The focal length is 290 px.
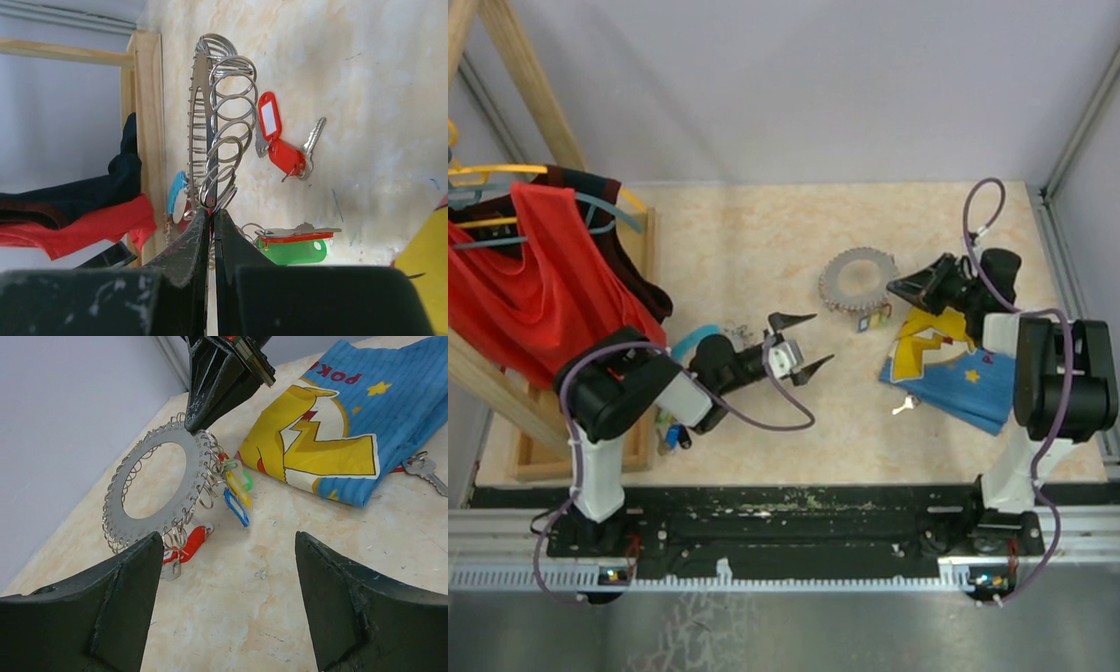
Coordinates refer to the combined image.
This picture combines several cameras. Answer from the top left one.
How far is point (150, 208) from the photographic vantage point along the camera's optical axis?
1.830 ft

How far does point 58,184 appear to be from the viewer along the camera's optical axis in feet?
2.65

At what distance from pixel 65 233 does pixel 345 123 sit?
468 mm

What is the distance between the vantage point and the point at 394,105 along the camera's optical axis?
6.58 inches

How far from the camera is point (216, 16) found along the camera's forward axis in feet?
1.21

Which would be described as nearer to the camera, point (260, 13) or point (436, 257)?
point (436, 257)

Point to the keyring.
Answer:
(200, 120)

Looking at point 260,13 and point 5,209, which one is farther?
point 5,209

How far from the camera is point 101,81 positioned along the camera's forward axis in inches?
33.02

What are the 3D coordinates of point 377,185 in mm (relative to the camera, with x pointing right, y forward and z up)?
(94, 178, -11)

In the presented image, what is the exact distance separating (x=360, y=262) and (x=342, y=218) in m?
0.03

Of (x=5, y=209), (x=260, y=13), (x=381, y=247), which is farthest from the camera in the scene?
(x=5, y=209)

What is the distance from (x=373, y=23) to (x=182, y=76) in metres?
0.36

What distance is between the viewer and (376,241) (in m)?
0.18

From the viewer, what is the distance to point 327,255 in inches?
8.44

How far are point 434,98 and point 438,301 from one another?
98 millimetres

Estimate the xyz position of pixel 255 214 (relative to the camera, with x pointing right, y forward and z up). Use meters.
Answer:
(0.033, 0.300, -0.048)

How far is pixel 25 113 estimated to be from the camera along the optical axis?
0.77 metres
